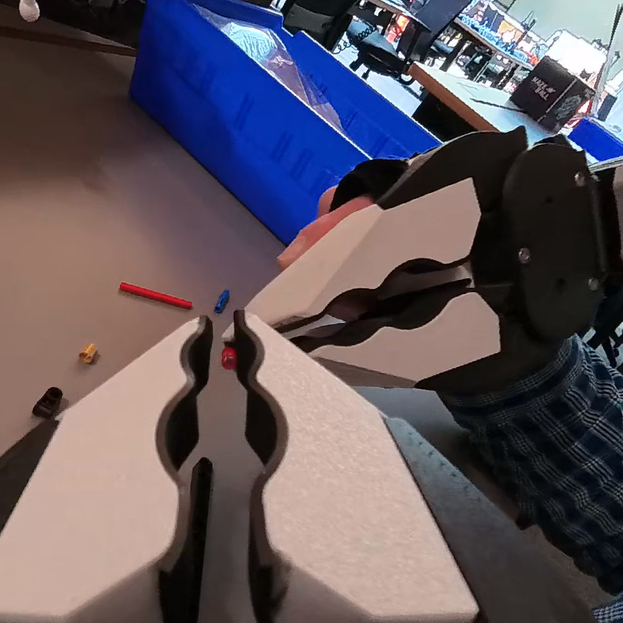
Judge whether the grey worktop at (6, 237) lies more than 10cm away from the camera.

yes

In the actual world, the surface at (56, 58) is how far from the surface at (605, 519)?

About 58.6cm apart.

Depth check: which is nearer the camera, the surface at (120, 321) or the surface at (16, 118)?

the surface at (120, 321)

